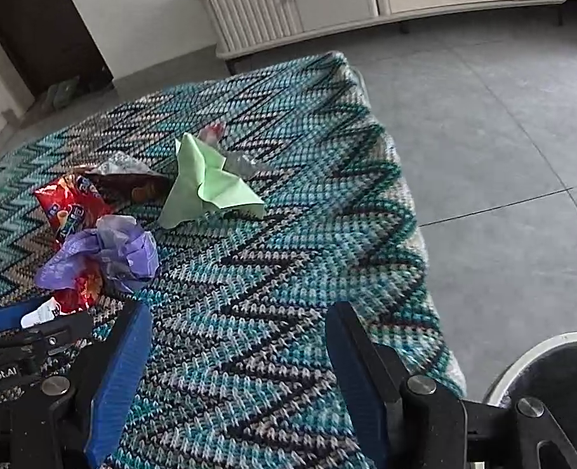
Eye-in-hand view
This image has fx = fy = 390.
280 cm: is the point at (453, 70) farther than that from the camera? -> no
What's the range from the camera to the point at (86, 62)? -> approximately 207.1 cm
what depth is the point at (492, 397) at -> approximately 34.2 cm
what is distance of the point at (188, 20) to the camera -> approximately 147.0 cm
